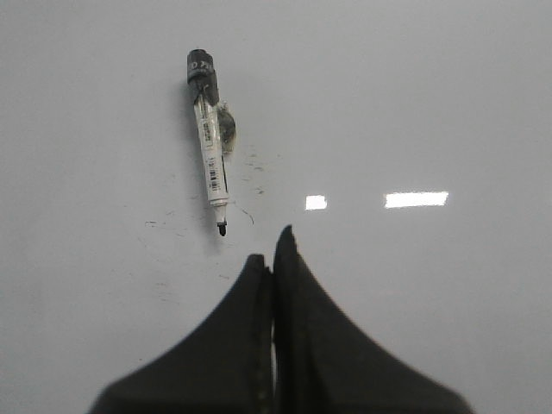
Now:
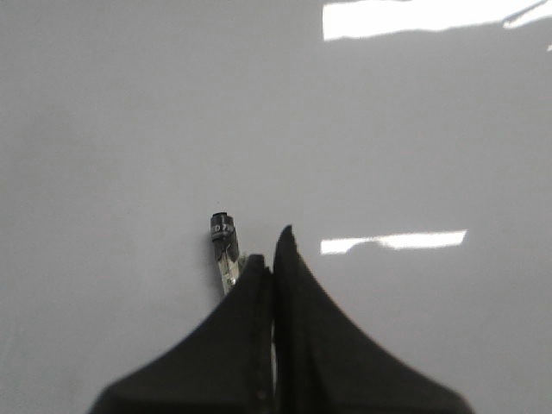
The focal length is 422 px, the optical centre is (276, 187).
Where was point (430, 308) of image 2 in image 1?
[428, 170]
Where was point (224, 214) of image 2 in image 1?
[203, 51]
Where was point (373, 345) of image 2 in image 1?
on the gripper
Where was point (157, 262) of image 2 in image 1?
[125, 110]
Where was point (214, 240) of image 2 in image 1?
[190, 80]
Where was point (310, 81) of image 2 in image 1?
out of view
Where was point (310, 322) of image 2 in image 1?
on the gripper
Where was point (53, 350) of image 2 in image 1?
[5, 198]
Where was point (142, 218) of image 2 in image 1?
[109, 60]
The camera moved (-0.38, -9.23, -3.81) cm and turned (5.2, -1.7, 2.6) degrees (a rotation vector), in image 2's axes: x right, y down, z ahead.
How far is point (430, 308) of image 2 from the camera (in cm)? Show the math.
Same point in image 1: (428, 170)
Lens distortion: small
With the camera's turn undone = (428, 170) rotated by (-5.2, 1.7, -2.6) degrees = (442, 201)
Shift in y = 201 - 308 = -107 px
Pixels from centre = 201 - 187 = 14 px
Depth = (focal length * move down - pixels from centre * move ahead) / shift = (422 * (-9.23) - 14 * (-3.81)) / (-107) = (-3895.06 - (-53.34)) / (-107) = -3841.72 / (-107) = 35.9 cm
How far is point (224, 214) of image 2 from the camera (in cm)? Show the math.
Same point in image 1: (203, 51)
Lens distortion: small
With the camera's turn undone = (203, 51) rotated by (-5.2, 1.7, -2.6) degrees = (212, 96)
Shift in y = 96 - 214 = -118 px
Pixels from centre = 96 - 187 = -91 px
Depth = (focal length * move down - pixels from centre * move ahead) / shift = (422 * (-9.23) - (-91) * (-3.81)) / (-118) = (-3895.06 - 346.71) / (-118) = -4241.77 / (-118) = 35.9 cm
